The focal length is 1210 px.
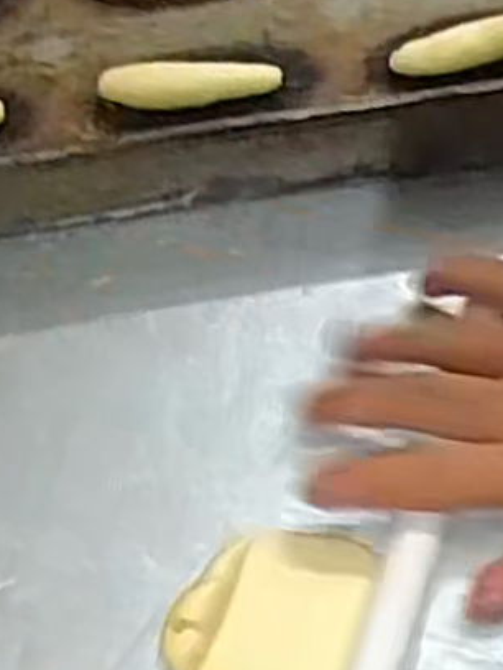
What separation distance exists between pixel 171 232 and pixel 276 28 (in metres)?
0.097

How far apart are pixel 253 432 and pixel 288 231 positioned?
8.3 centimetres

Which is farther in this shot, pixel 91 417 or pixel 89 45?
pixel 89 45

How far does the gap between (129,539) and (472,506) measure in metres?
0.122

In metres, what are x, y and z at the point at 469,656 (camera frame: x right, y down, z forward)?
(0.073, 0.108, 0.400)

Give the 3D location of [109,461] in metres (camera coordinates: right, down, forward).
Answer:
(-0.051, 0.045, 0.436)

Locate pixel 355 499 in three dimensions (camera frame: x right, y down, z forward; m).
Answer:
(0.035, 0.055, 0.398)

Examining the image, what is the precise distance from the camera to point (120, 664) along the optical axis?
0.412 meters

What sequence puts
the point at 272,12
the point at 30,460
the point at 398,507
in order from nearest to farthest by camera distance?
the point at 398,507, the point at 30,460, the point at 272,12

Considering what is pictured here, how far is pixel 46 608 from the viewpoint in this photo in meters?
0.422

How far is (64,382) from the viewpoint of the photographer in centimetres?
44.6

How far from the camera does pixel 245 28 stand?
0.492m

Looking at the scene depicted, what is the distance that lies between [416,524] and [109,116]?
0.202 meters

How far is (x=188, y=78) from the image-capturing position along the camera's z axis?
476 mm

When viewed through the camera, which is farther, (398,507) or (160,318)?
(160,318)

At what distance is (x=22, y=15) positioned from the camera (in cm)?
50.7

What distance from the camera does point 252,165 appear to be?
441 millimetres

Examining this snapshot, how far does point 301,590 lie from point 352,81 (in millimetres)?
204

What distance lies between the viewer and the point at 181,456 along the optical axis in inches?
17.09

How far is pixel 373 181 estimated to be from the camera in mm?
464

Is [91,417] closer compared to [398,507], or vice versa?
[398,507]

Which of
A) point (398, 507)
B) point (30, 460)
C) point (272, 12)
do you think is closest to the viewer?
point (398, 507)

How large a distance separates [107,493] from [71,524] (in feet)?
0.054
